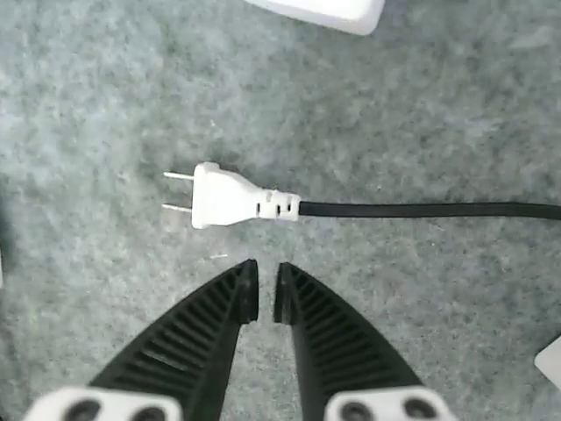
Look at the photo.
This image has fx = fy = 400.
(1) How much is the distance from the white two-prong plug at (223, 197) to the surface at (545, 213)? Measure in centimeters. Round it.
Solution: Looks like 12 cm.
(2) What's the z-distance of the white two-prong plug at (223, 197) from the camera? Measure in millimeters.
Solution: Its depth is about 147 mm.
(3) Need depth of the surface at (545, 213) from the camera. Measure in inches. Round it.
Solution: About 6 in.
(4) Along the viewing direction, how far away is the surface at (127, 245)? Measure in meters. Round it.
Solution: Approximately 0.17 m.
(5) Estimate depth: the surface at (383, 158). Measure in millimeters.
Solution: Estimated at 152 mm.
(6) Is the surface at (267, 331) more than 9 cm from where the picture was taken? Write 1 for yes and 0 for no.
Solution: 1
